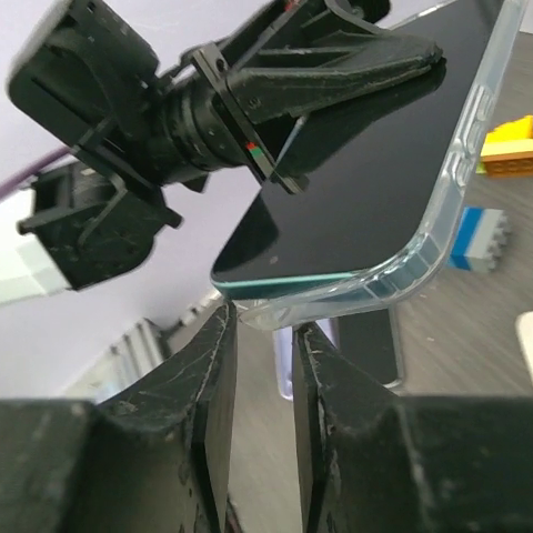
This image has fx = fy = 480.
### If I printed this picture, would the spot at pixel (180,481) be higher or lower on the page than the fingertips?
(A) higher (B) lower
B

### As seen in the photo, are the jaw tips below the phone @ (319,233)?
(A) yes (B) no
A

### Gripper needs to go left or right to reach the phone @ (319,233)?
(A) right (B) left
A

